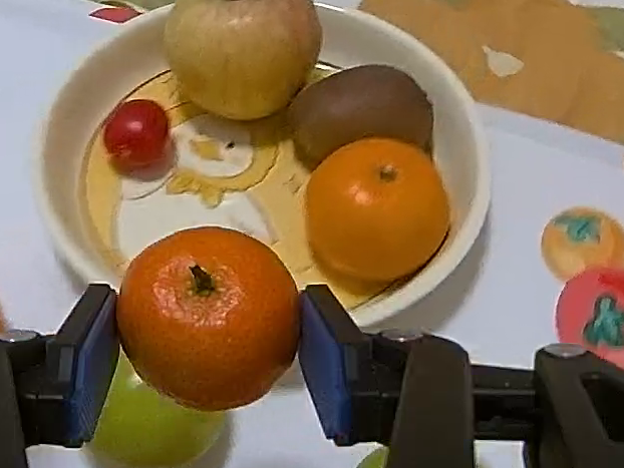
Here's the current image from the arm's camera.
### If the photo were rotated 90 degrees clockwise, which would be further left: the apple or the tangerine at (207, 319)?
the tangerine

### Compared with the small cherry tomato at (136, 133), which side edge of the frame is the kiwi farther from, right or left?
left

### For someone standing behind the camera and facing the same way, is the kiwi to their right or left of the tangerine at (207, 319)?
right

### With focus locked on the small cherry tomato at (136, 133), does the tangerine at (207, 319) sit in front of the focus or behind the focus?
in front of the focus

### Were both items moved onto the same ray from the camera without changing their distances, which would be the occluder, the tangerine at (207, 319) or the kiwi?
the tangerine

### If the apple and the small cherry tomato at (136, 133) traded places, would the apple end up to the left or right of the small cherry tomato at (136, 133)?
left

